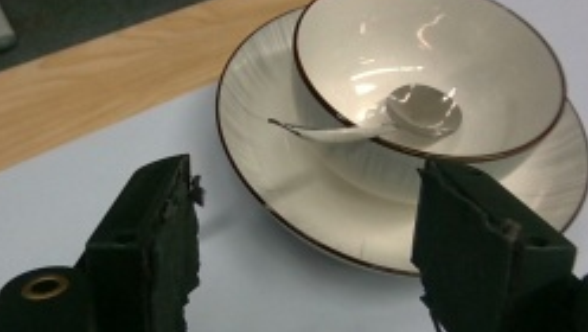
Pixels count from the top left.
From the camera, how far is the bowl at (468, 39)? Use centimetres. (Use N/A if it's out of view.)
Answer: Around 25.6 centimeters
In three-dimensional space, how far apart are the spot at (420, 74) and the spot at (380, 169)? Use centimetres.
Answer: Around 8.8 centimeters
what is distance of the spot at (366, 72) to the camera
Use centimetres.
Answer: Around 26.6 centimeters
